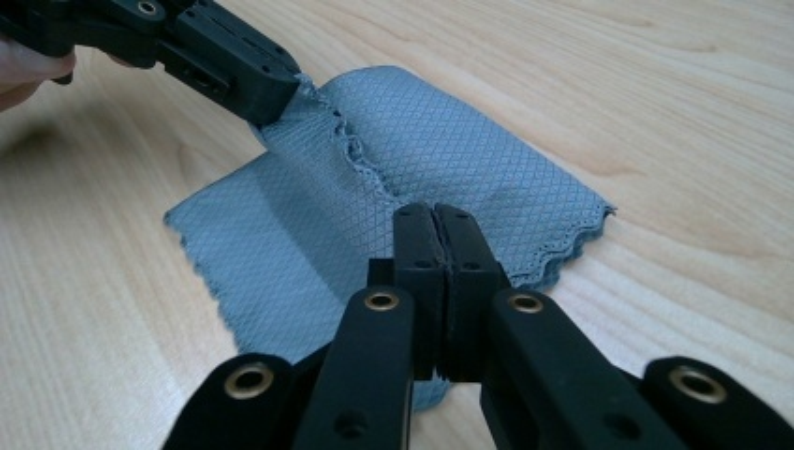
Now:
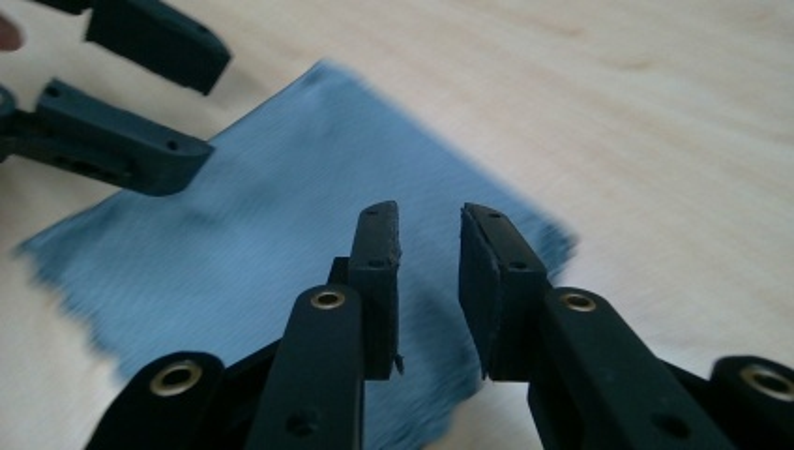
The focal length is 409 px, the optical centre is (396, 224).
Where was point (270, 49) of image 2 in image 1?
[385, 35]
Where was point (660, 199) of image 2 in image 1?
[727, 150]
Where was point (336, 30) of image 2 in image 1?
[438, 22]
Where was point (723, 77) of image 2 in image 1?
[793, 57]
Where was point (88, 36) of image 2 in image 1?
moved
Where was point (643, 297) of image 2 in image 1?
[711, 221]
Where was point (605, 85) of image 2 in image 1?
[676, 64]
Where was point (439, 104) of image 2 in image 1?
[527, 76]
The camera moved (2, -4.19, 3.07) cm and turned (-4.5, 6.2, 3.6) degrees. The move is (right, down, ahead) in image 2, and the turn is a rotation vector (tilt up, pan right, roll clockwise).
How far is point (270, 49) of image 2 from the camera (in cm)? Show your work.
Match in image 1: (385, 35)
Lens distortion: small
Without the rotation = (385, 35) rotated by (4.5, -6.2, -3.6) degrees = (325, -5)
Parallax in x = 325 - 270 = 55 px
Pixels from centre = 325 - 396 = -71 px
Depth = (focal length * move right - pixels from centre * move ahead) / parallax = (409 * 2 - (-71) * 3.07) / 55 = (818 - (-217.97)) / 55 = 1035.97 / 55 = 18.8 cm
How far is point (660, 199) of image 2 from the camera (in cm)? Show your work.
Match in image 1: (727, 150)
Lens distortion: small
Without the rotation = (727, 150) rotated by (4.5, -6.2, -3.6) degrees = (659, 105)
Parallax in y = 105 - 199 = -94 px
Pixels from centre = 105 - 224 = -119 px
Depth = (focal length * move down - pixels from centre * move ahead) / parallax = (409 * (-4.19) - (-119) * 3.07) / (-94) = (-1713.71 - (-365.33)) / (-94) = -1348.38 / (-94) = 14.3 cm
